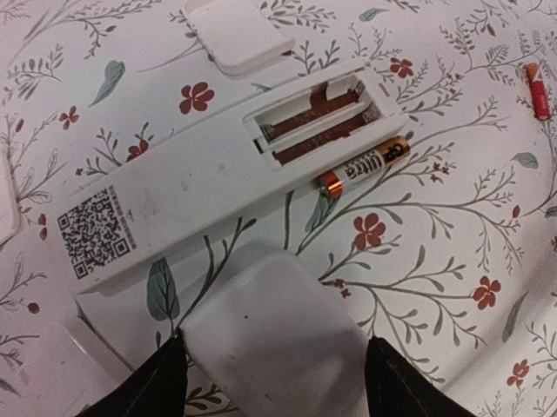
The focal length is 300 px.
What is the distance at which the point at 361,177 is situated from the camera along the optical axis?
0.374 ft

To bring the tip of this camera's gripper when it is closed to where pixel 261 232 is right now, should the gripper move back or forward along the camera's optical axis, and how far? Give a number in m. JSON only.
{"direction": "forward", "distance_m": 0.023}

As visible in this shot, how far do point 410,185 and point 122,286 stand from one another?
13.2 cm

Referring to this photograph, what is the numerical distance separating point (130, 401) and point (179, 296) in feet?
0.19

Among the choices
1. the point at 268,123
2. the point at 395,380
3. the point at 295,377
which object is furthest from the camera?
the point at 268,123

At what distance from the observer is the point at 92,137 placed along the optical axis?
0.392ft

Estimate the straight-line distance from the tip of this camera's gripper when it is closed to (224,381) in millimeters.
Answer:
20

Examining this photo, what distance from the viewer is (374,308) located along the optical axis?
0.374 ft

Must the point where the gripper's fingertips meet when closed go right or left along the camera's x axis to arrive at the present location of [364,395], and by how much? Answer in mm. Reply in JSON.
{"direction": "right", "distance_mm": 33}

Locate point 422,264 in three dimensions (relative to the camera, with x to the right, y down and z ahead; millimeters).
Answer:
(64, 26, 118)

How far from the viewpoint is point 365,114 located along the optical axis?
0.367 feet

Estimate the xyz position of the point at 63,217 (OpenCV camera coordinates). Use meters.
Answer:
(-0.080, 0.005, 0.092)

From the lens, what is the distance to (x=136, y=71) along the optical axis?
4.96 inches

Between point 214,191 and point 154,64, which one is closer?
point 214,191

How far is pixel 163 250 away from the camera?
94 millimetres

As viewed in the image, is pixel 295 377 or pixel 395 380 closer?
pixel 395 380

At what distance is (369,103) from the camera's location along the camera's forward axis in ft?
0.37

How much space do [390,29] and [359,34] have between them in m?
0.02

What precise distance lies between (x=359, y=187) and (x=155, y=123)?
93mm

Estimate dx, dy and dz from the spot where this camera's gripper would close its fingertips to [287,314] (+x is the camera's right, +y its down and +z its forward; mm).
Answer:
(4, -15, 0)

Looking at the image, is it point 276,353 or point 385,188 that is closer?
point 276,353

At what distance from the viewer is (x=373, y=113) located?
110 millimetres

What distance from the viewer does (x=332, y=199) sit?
12.0 cm

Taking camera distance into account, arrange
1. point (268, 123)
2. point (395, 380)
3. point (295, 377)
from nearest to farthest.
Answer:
point (395, 380) → point (295, 377) → point (268, 123)

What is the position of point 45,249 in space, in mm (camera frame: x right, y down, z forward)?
(-108, 21, 110)

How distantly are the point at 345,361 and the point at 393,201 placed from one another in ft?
0.23

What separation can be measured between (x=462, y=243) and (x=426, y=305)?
1.35 inches
